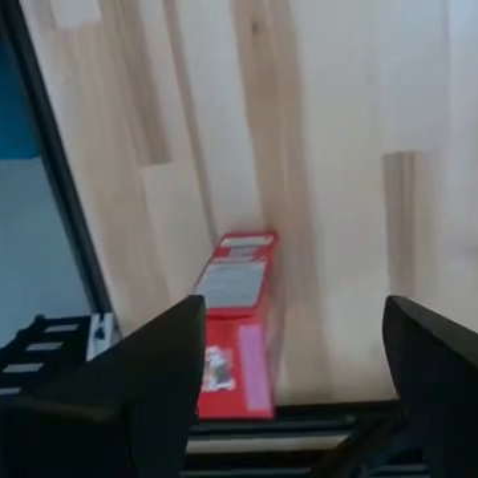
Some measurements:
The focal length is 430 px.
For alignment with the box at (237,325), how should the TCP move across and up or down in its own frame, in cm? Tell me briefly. Shift 2.0 centimeters to the left and 6.2 centimeters down.
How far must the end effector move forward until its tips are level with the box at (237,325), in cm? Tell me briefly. 9.6 centimeters from the fingertips.
